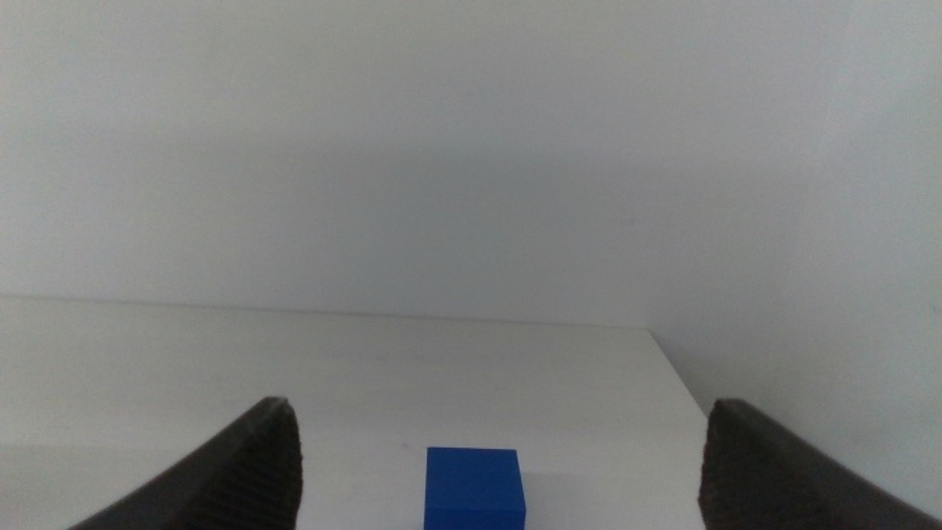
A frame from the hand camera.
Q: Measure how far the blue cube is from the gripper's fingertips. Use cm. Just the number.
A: 24.5
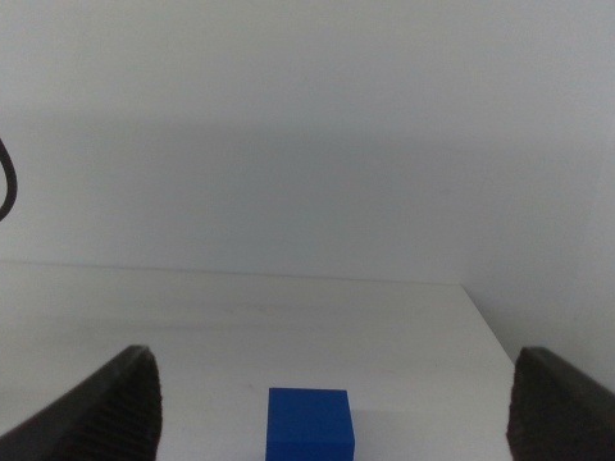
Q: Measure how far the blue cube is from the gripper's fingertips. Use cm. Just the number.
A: 23.2
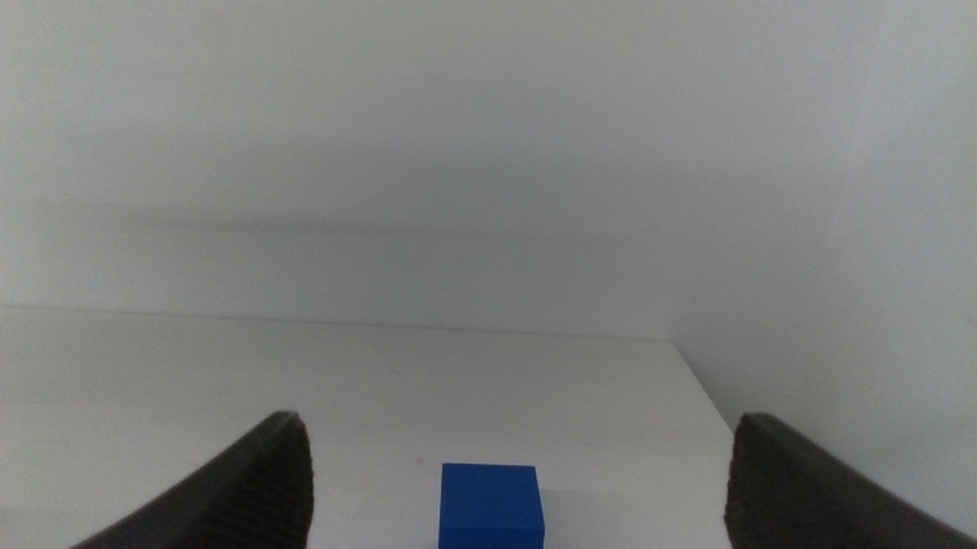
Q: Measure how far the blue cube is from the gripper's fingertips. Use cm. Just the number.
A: 24.3
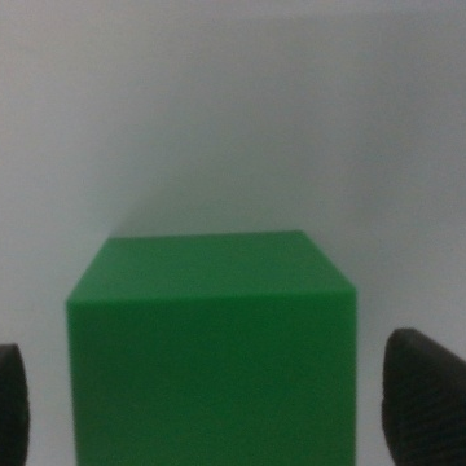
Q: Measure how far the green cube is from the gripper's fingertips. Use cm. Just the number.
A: 1.9
